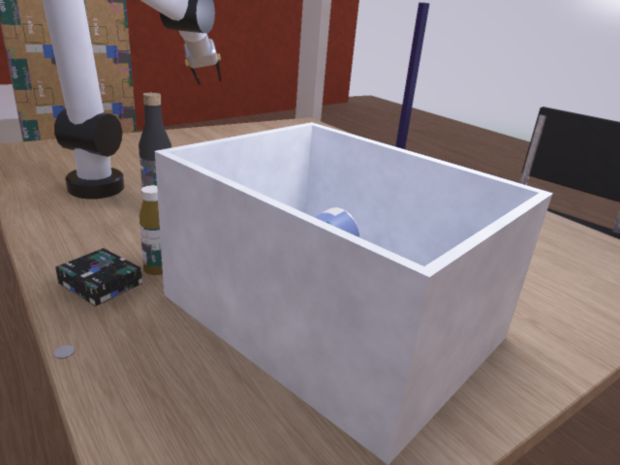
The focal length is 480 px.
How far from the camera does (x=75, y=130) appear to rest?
95.1 cm

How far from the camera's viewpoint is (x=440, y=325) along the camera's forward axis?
0.448m

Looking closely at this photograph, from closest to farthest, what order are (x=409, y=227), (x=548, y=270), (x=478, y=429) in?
(x=478, y=429) < (x=409, y=227) < (x=548, y=270)

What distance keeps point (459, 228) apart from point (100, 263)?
0.530 meters

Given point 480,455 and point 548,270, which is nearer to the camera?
point 480,455

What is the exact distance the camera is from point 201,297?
0.642 meters

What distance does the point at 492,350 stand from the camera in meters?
0.651

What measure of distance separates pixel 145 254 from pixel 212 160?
19.2cm

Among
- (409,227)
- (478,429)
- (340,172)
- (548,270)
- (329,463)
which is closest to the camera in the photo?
(329,463)

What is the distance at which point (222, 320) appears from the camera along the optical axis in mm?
621

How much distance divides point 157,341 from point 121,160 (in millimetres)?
748

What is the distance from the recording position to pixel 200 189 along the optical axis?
571mm

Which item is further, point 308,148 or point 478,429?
point 308,148

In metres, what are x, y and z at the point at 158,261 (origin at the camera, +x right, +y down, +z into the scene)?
(-0.236, 0.045, 0.751)

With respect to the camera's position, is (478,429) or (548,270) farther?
(548,270)

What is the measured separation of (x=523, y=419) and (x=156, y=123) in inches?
29.47

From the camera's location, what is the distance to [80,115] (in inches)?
37.03

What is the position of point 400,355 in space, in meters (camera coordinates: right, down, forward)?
(0.081, 0.109, 0.429)

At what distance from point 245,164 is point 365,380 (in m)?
0.388

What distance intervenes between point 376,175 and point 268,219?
0.974 feet

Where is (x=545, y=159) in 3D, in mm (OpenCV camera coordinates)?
(947, -294, 1934)

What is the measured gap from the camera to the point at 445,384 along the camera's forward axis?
533 millimetres

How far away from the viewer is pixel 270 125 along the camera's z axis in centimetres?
167.4
